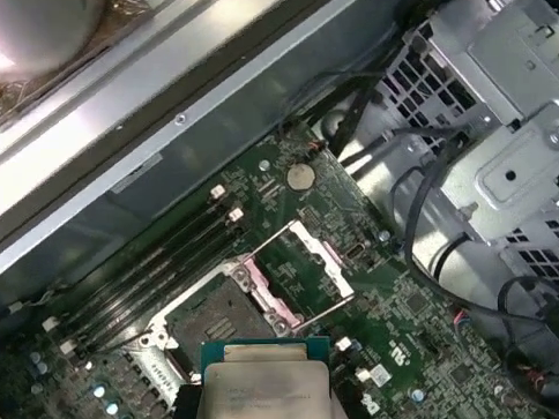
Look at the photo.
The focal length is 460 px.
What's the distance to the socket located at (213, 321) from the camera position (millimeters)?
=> 318 mm
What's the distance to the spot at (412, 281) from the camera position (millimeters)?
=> 336 mm
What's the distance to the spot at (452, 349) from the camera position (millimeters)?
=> 332 mm
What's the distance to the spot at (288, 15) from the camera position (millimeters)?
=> 195 mm
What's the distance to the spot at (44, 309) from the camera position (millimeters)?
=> 312 mm
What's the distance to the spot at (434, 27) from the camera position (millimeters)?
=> 277 mm
